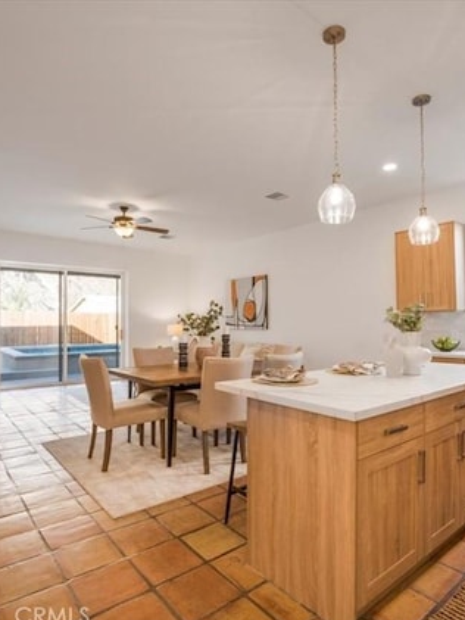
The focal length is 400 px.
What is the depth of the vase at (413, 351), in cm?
242.8
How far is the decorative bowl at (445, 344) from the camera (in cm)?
444.1
